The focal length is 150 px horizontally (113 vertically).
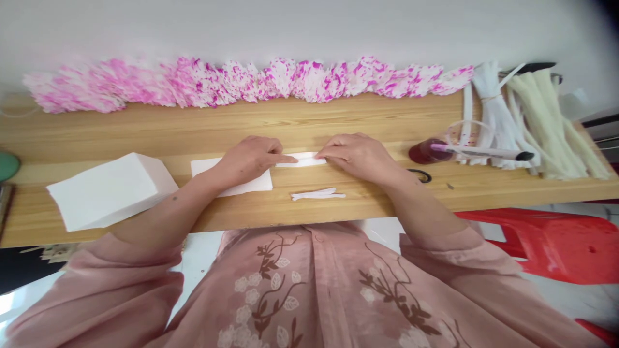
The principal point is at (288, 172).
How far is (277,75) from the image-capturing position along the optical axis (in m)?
0.274

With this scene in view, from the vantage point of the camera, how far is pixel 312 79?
273 millimetres

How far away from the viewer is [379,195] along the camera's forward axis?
273mm

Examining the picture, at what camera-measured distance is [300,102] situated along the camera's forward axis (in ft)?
1.033

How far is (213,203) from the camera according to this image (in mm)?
266

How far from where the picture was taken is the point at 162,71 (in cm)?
23.5

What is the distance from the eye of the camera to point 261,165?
220mm

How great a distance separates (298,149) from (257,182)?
0.114m

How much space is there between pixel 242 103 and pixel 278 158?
198 millimetres

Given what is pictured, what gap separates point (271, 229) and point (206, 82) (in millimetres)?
367

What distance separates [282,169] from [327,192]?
97 millimetres

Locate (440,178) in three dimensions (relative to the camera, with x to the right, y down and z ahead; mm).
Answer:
(282, 14, 282)

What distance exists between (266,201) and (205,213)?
0.346ft

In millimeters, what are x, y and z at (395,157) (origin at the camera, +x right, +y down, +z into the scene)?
(206, -41, 293)

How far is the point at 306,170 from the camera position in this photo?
0.282 m

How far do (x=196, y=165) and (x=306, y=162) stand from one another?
0.202 meters

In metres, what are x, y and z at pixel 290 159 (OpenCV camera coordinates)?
(0.002, -0.029, 0.248)

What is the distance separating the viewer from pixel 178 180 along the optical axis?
27.3 centimetres
